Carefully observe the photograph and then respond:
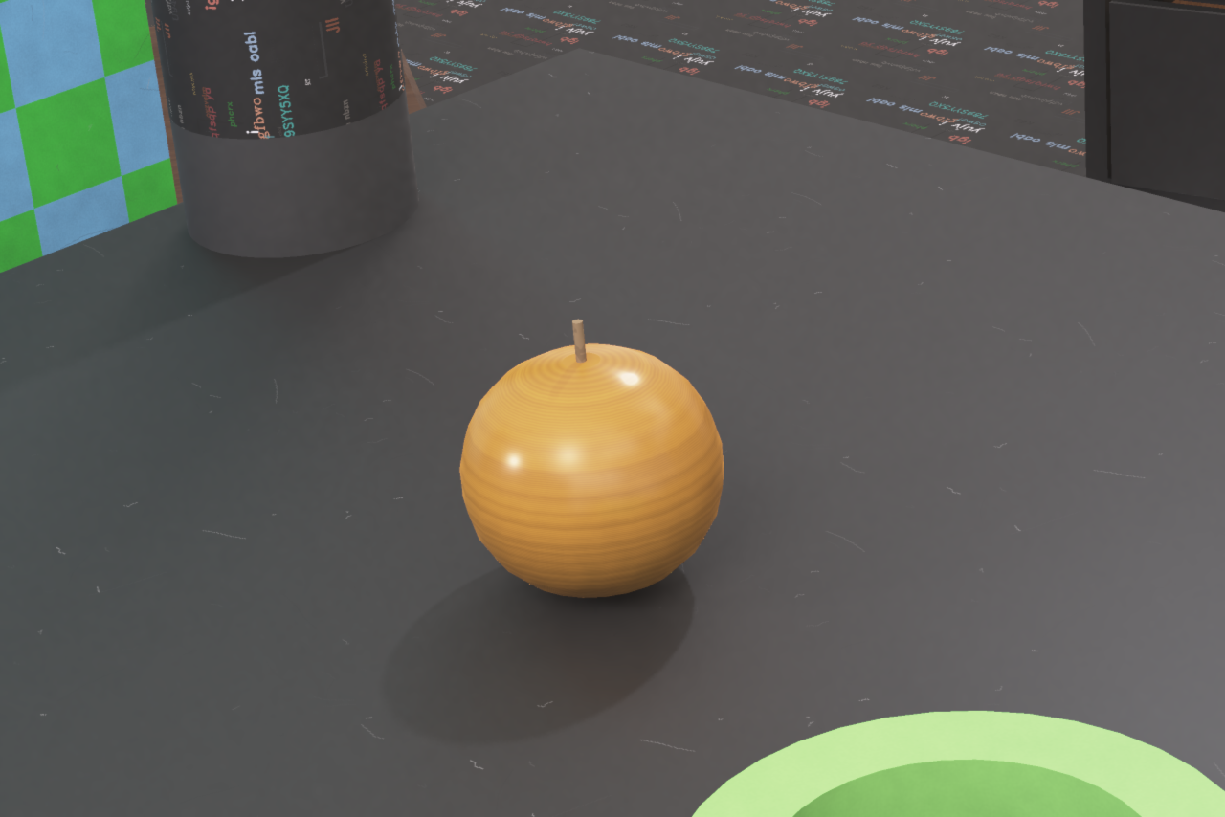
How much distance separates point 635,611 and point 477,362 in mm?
158

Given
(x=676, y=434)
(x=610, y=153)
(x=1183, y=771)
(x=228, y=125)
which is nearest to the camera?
(x=1183, y=771)

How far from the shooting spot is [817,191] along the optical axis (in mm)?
933

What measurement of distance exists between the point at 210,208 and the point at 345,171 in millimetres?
46

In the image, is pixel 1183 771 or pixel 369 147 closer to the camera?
pixel 1183 771

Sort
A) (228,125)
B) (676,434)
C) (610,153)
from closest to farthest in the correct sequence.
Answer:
(676,434) < (228,125) < (610,153)

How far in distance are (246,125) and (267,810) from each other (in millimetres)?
323

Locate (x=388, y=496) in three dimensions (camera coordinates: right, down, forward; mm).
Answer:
(-59, 23, 765)

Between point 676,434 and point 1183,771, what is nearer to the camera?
point 1183,771

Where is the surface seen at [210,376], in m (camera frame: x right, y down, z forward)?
(-0.116, -0.009, 0.844)

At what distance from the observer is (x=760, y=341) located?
833mm

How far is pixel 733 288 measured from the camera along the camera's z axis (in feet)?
2.850

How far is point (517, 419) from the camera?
2.233 feet

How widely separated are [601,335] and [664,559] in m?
0.170

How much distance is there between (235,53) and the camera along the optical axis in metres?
0.893

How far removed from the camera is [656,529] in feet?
2.228

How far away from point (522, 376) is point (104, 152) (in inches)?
26.26

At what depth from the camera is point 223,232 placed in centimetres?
92.5

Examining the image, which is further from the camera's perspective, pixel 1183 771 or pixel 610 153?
pixel 610 153

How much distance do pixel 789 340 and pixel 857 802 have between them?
0.267 metres

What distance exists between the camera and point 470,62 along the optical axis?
3522 millimetres

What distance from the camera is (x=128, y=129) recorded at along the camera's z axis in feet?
4.337

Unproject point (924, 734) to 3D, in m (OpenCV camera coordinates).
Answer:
(0.064, 0.066, 0.594)
